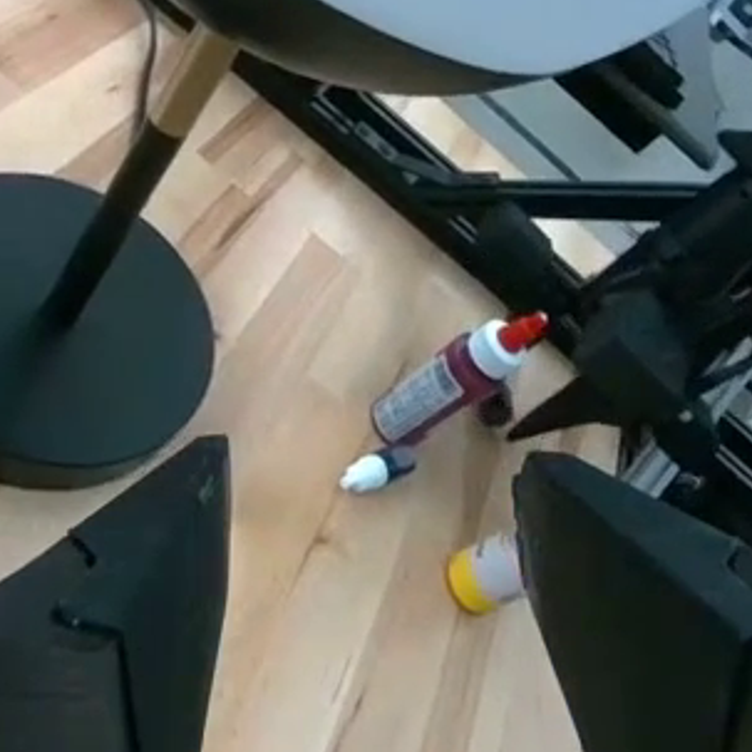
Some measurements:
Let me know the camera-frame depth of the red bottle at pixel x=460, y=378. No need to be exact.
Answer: 16 in.
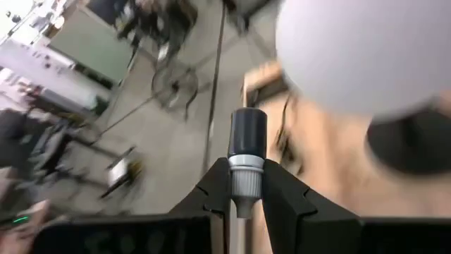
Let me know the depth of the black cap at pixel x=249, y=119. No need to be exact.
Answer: 4 in.
